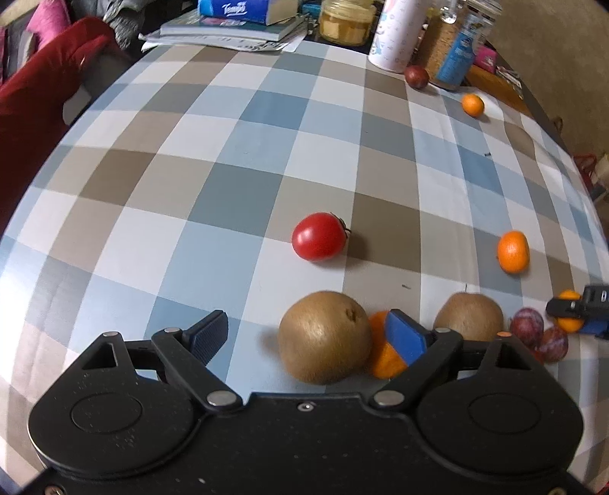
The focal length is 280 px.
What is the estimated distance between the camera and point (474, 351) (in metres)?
0.09

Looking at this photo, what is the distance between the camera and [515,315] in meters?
0.20

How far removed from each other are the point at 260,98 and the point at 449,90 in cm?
32.5

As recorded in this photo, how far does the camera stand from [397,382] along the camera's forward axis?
0.07 meters

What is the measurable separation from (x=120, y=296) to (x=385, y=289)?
0.656 feet

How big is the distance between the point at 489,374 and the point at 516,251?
0.21 metres

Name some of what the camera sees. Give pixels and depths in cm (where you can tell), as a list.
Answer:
- red tomato (318, 236): 18.9 cm
- checked tablecloth (236, 160): 24.5 cm
- brown kiwi (325, 336)
- orange (385, 358): 15.6 cm
- red chair (34, 110)

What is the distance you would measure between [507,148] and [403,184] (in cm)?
25.2

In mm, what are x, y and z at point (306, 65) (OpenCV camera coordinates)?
(-1, -260, 344)

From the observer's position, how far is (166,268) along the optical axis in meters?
0.19

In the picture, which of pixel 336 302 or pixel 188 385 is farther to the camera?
pixel 336 302

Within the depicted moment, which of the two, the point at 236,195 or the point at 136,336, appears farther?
the point at 236,195

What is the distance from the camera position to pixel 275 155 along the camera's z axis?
0.25m

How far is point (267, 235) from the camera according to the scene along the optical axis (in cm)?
21.5

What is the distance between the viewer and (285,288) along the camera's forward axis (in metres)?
0.20

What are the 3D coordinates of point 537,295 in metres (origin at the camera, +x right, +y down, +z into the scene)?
(0.249, 0.051, 0.229)

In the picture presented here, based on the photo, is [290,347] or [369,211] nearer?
[290,347]

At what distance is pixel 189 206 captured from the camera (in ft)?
0.71
